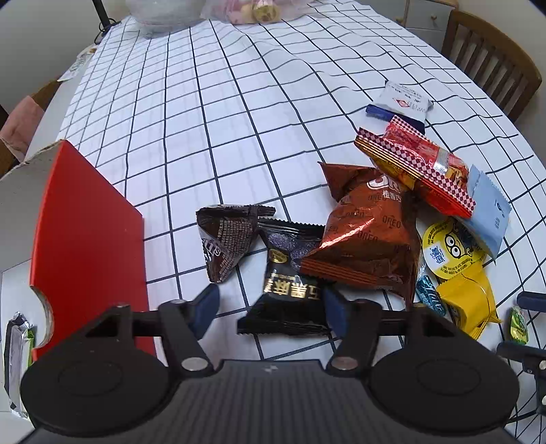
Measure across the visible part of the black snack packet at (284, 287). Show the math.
Real size: about 6.8 cm
Edges: (283, 333), (287, 222)
Apparent size = sqrt((287 - 283)^2 + (333 - 222)^2) = 111 px
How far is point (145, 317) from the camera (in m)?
0.084
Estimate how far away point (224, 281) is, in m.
0.176
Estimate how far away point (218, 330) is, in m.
0.162
